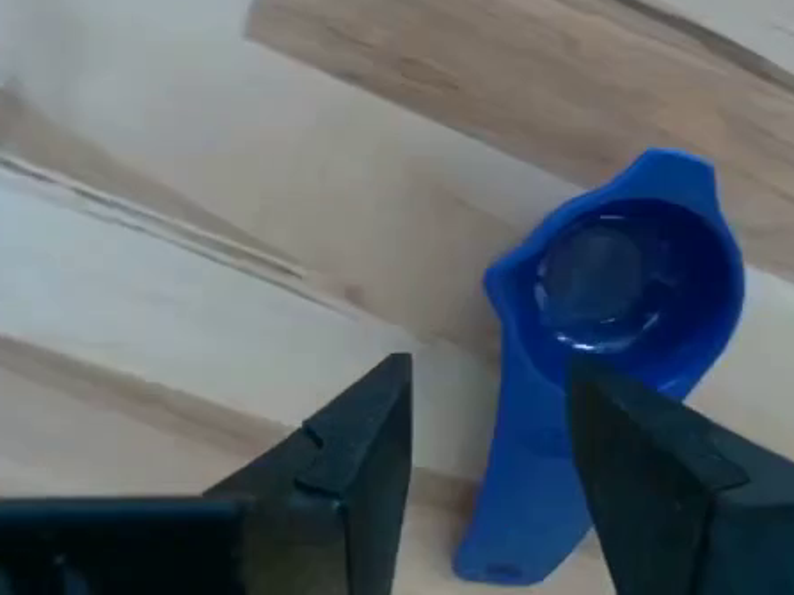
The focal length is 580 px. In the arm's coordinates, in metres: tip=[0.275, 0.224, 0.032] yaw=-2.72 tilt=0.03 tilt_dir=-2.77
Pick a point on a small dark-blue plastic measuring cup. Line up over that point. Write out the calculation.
Small dark-blue plastic measuring cup: at (617, 285)
Spot straight below the gripper: (478, 291)
Gap right in the picture ~ 0.035 m
Gap up in the picture ~ 0.003 m
Picture right, in the arm's axes = (cos(yaw), sin(yaw)) = (cos(-2.72), sin(-2.72)) = (-0.912, -0.409)
Picture up, in the arm's axes = (-sin(yaw), cos(yaw)) = (0.409, -0.912)
Move = gap right * picture right + gap up * picture up = 0.035 * (-0.912, -0.409) + 0.003 * (0.409, -0.912) = (-0.031, -0.017) m
New position = tip + move = (0.275, 0.224) + (-0.031, -0.017) = (0.244, 0.207) m
Distance to move = sqrt((-0.031)**2 + (-0.017)**2) = 0.035 m
Lined up already (within 0.02 m)? 0.035 >= 0.02, so no
